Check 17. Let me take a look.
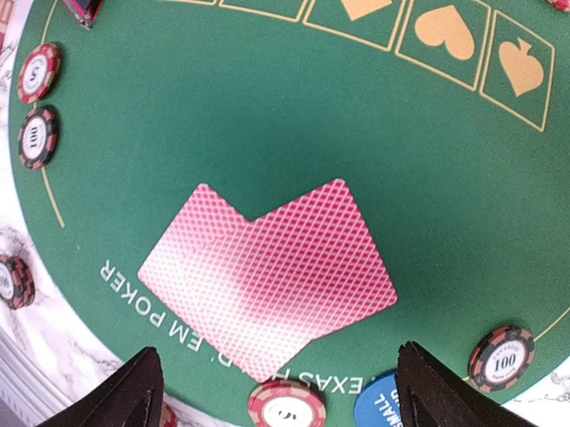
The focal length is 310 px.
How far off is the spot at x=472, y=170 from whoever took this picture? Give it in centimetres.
12.1 cm
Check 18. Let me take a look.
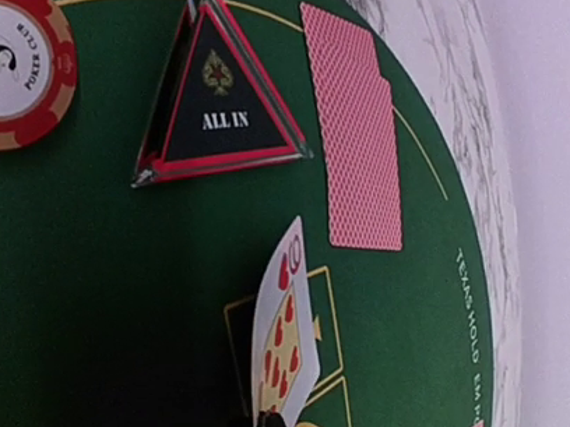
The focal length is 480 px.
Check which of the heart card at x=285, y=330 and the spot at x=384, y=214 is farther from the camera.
the spot at x=384, y=214
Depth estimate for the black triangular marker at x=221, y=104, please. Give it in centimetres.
14.1 cm
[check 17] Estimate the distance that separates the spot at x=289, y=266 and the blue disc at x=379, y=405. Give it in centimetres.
9.1 cm
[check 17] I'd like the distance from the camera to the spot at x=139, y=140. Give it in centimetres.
14.3 cm
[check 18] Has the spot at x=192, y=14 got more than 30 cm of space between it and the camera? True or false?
false
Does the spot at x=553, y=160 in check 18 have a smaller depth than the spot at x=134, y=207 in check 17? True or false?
false
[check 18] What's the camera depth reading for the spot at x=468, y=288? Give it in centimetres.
31.2 cm
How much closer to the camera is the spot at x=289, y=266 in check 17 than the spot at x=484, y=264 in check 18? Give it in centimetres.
21.8 cm
